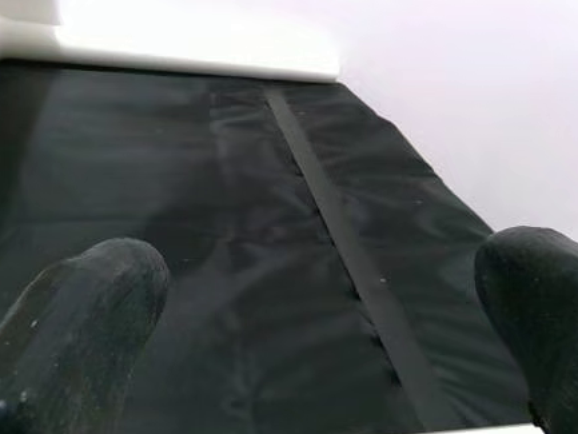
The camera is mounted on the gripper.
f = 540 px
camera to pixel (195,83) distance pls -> 0.59 m.
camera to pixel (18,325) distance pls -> 0.06 m.
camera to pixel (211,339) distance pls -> 0.27 m.
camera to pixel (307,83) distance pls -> 0.64 m.
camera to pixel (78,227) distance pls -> 0.32 m.
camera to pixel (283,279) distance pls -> 0.32 m.
